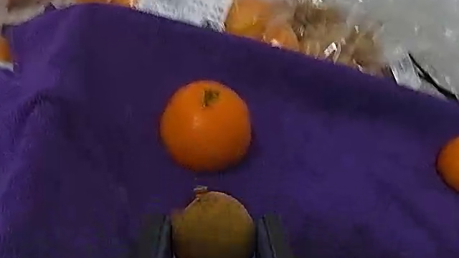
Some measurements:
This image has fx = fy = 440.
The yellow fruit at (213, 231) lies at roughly 11.2 cm from the camera.
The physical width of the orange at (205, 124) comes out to 4.1 cm.
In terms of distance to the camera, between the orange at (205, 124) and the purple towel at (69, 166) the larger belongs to the orange.
